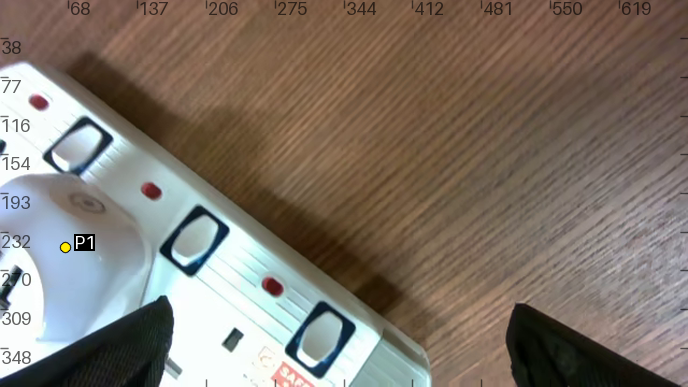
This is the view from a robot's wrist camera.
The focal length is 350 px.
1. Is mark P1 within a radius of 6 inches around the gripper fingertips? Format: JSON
{"value": true}
